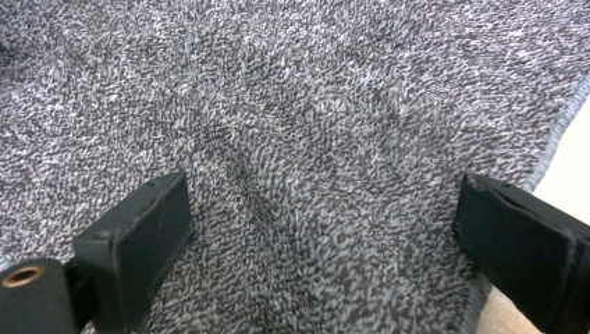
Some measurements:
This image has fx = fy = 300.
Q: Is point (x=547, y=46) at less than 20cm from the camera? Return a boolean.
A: true
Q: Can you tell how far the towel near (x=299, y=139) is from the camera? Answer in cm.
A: 9.8
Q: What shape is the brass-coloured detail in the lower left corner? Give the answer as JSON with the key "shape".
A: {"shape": "round"}
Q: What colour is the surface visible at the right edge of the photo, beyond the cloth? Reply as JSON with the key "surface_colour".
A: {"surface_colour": "cream"}
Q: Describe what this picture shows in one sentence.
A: A close-up of a speckled grey cloth with a stitched edge, lying on a pale surface between two black gripper fingers.
